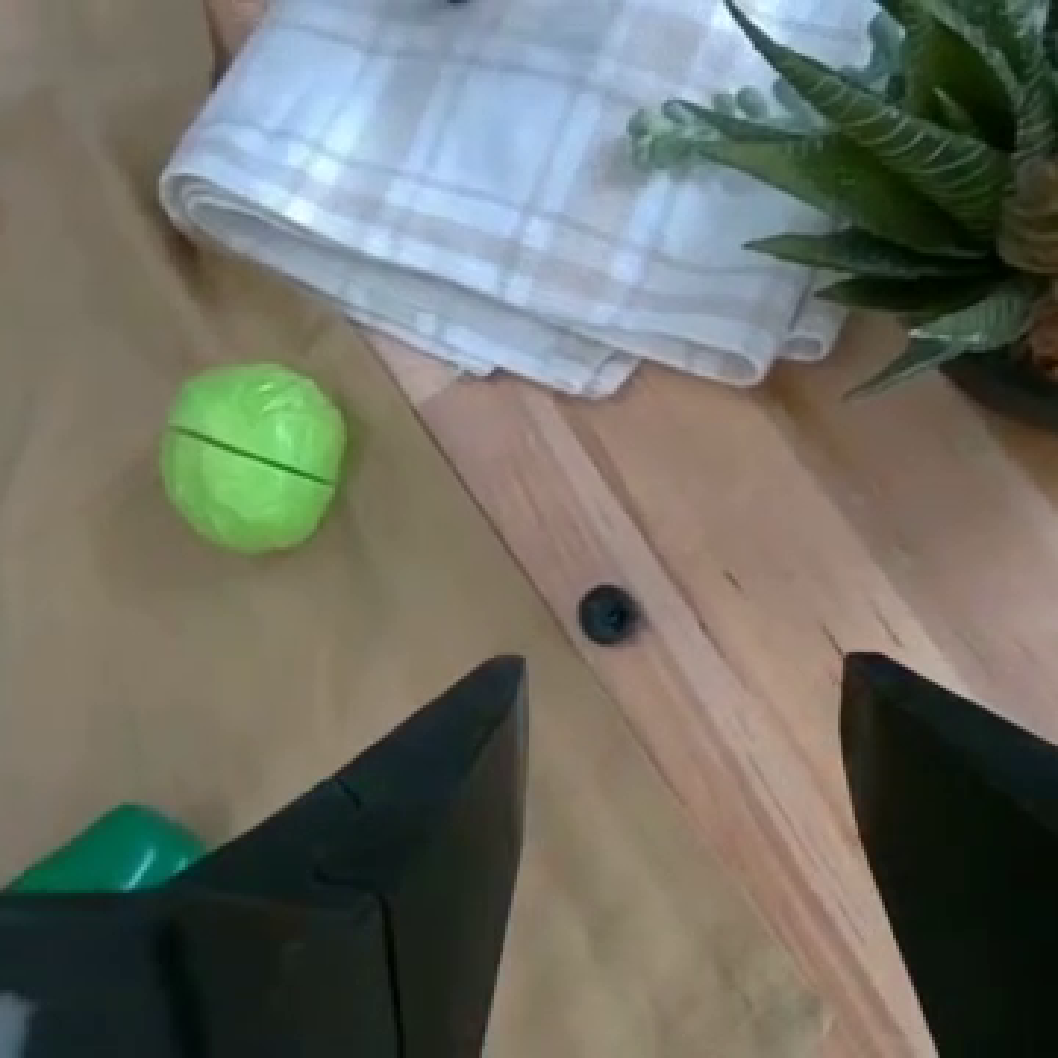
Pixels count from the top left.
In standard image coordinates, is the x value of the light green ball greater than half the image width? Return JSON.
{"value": "no"}

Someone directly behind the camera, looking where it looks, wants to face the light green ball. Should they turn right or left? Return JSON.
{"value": "left"}

